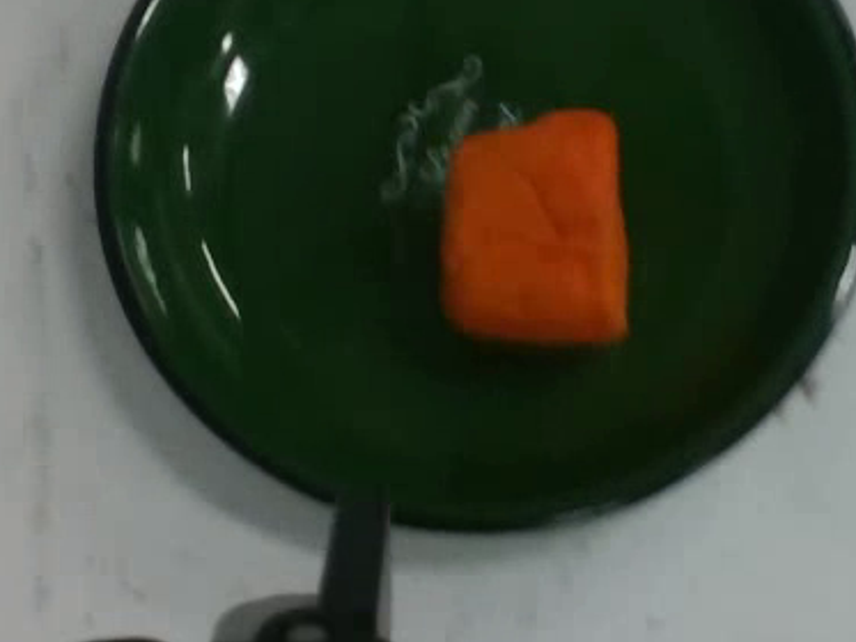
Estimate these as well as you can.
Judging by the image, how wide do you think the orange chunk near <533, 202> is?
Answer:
0.05 m
